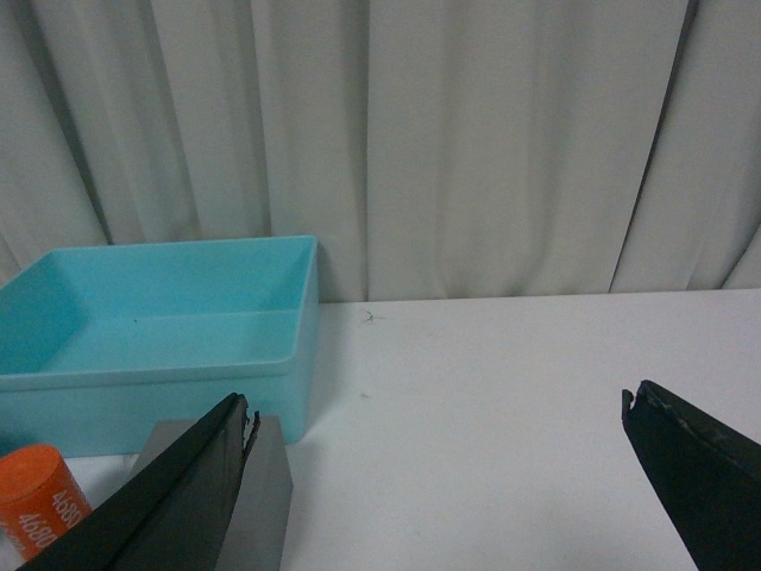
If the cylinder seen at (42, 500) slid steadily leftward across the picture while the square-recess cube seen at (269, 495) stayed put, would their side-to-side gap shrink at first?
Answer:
No.
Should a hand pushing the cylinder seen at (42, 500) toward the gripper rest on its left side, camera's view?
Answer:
Yes.
